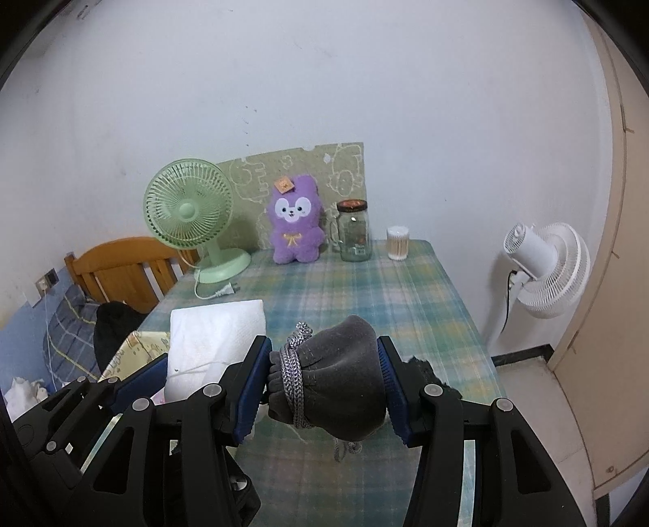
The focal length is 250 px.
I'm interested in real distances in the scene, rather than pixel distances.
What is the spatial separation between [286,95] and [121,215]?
73.7cm

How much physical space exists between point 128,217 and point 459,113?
113.7 cm

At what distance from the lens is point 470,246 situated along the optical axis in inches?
27.06

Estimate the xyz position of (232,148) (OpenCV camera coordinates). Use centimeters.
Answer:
(-24.9, -36.0, 59.1)

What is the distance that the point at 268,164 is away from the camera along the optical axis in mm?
616

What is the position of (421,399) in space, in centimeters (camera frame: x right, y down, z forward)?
(3.3, 4.1, 7.2)

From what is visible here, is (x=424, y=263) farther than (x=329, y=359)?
Yes

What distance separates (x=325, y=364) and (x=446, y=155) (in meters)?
0.675

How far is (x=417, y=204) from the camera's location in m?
0.640

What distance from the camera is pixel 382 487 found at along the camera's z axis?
0.639 feet

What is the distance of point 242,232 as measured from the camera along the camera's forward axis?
72.9cm

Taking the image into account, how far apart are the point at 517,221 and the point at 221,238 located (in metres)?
0.968

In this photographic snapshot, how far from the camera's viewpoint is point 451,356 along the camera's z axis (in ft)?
1.089

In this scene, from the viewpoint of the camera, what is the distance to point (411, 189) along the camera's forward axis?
0.620 meters

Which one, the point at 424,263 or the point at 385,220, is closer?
the point at 424,263

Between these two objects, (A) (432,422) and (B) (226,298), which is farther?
(B) (226,298)

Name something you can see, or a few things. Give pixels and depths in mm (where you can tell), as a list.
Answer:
- foam sheet (211, 336): 138 mm
- white floor fan (544, 267)
- grey drawstring pouch (345, 381): 95 mm
- silver-grey cord (293, 365)

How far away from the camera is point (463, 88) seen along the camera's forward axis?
443mm
